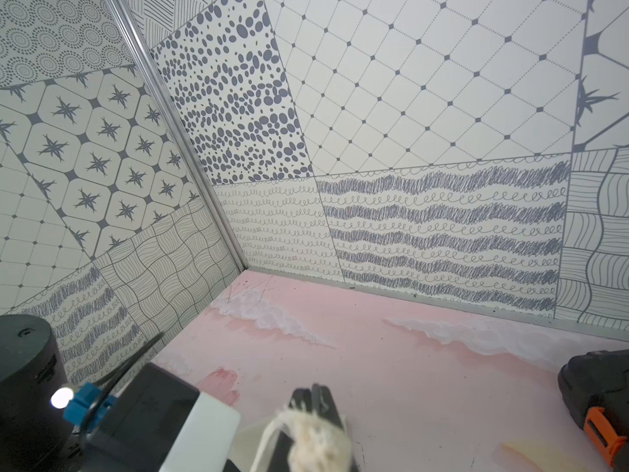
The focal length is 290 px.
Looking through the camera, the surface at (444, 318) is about 55.4 centimeters away.
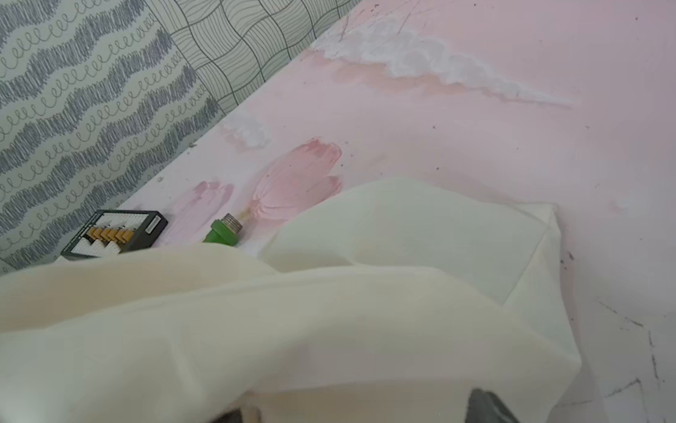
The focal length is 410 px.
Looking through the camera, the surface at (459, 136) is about 35.1 centimeters away.
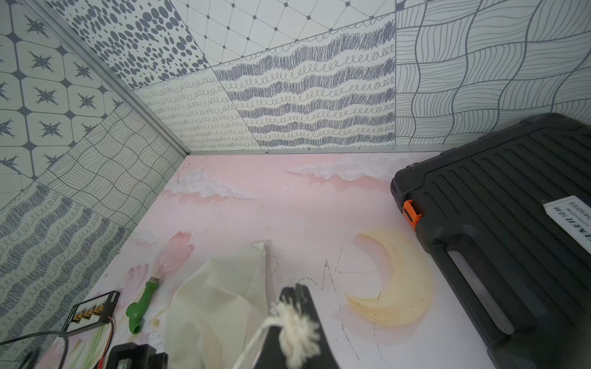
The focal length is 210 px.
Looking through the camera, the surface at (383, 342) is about 30.6 centimeters away.
